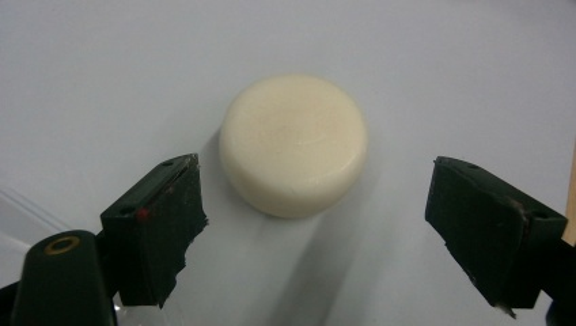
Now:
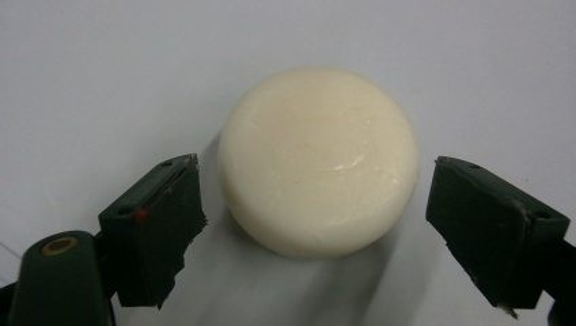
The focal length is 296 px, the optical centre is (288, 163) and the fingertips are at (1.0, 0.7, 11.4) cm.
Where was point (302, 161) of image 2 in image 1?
[282, 138]
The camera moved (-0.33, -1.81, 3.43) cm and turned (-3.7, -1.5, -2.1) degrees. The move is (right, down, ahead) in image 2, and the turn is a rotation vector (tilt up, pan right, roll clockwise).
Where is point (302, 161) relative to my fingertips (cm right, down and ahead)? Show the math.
In image 1: (282, 138)
Lens distortion: small
Corrected for the turn = (282, 138) rotated by (3.7, 1.5, 2.1) degrees = (291, 119)
Disparity in y = 119 - 161 = -42 px
Pixels from centre = 119 - 163 = -44 px
Depth = (focal length · move down - pixels from centre · move ahead) / disparity = (296 · (-1.81) - (-44) · 3.43) / (-42) = (-535.76 - (-150.92)) / (-42) = -384.84 / (-42) = 9.2 cm
Right of the camera = (x - centre x) · depth / focal length = (302 - 288) · 9.2 / 296 = 0.4 cm
Down from the camera = (y - centre y) · depth / focal length = (161 - 163) · 9.2 / 296 = -0.1 cm
Offset = (right, down, depth) - fingertips = (0.4, -0.1, 9.2) - (1.0, 0.7, 11.4) = (-0.6, -0.8, -2.2) cm
Between the fingers? maybe
